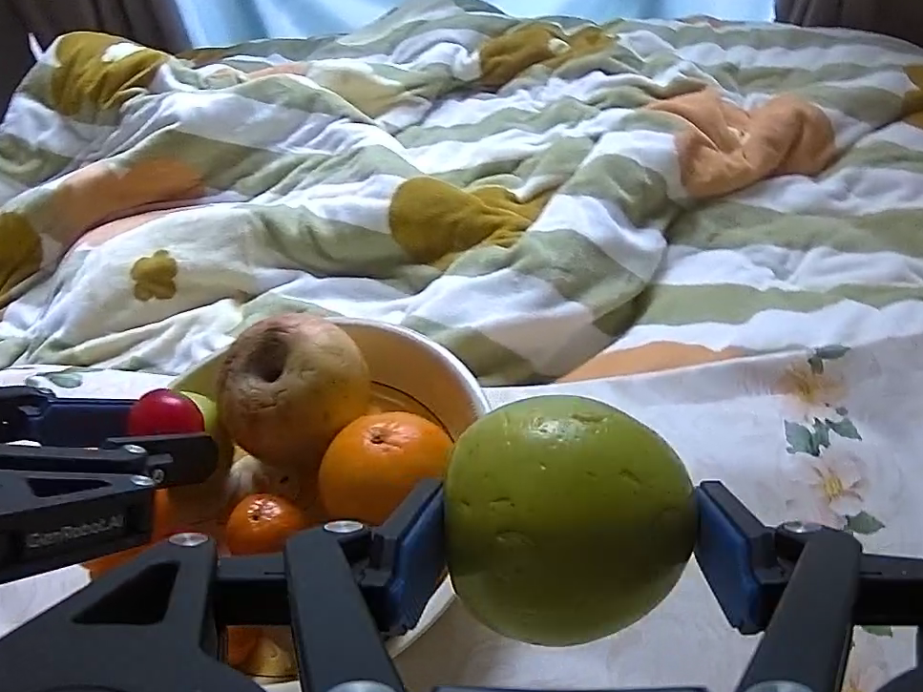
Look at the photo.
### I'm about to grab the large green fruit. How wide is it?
1.8 inches

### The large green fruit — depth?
4.6 inches

